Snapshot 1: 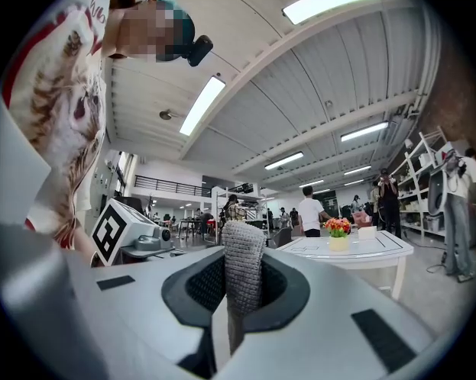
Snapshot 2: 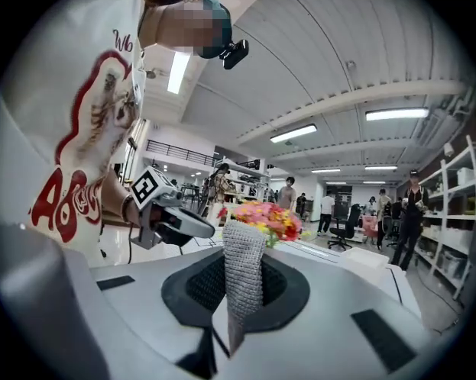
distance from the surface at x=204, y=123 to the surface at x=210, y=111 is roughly 0.64 m
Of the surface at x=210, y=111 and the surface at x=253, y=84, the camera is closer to the surface at x=253, y=84.
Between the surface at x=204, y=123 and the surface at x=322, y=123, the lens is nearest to the surface at x=322, y=123.
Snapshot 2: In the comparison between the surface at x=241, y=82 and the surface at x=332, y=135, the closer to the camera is the surface at x=241, y=82.
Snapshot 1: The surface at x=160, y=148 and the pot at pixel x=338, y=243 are 3.90 m apart.
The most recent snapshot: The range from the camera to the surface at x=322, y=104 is 1.63 m.
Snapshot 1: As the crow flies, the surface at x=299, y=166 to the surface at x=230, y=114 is 3.60 m.
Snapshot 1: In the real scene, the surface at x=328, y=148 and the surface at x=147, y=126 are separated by 5.10 m, point to point.
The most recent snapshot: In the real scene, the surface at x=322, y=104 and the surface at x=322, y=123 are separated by 0.98 m, point to point.
